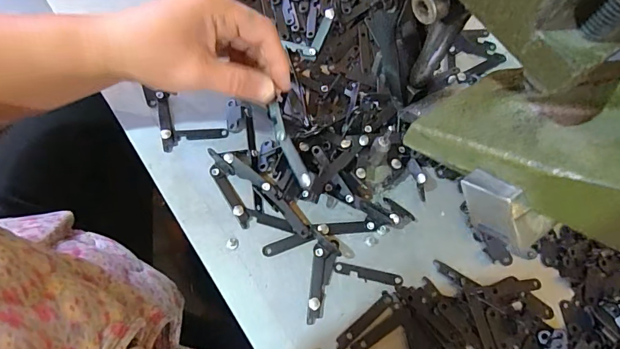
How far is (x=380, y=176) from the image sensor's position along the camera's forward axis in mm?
336

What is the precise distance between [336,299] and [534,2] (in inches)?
10.18

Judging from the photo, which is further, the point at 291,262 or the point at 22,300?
the point at 291,262

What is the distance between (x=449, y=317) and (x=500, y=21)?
0.255m

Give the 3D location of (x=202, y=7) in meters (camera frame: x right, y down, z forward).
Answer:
(-0.069, -0.108, 0.266)

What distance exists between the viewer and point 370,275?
320 mm

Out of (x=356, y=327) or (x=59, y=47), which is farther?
(x=356, y=327)

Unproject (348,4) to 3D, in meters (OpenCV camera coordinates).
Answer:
(0.037, -0.162, 0.390)

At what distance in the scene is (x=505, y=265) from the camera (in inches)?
12.83

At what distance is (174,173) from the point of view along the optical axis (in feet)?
1.111

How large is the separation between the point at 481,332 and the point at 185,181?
250 mm

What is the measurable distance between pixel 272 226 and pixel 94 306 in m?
0.129

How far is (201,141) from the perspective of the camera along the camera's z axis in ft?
1.142

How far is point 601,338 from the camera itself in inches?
12.02

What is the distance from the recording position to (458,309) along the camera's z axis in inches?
12.25

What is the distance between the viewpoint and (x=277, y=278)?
316 mm

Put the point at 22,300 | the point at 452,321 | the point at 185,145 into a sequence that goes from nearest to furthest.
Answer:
the point at 22,300, the point at 452,321, the point at 185,145

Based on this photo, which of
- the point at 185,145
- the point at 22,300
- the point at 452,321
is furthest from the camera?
the point at 185,145

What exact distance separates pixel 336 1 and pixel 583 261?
30.4cm

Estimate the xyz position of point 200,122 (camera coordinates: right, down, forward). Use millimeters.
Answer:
(-93, -44, 353)

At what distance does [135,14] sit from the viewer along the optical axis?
267 millimetres

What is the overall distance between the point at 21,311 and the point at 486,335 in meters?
0.300
